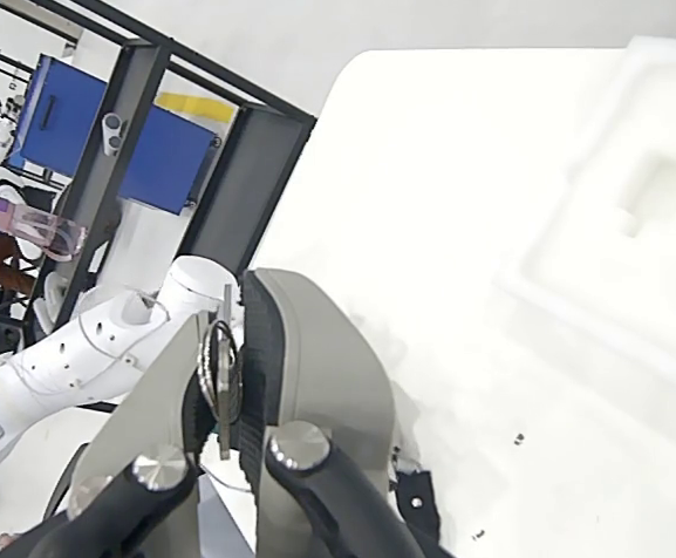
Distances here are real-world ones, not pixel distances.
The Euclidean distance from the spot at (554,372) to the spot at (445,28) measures 1.44 m.
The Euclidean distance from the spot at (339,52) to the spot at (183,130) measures 0.77 m.
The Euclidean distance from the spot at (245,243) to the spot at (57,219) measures 0.42 m.
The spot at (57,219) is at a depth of 1.17 m.
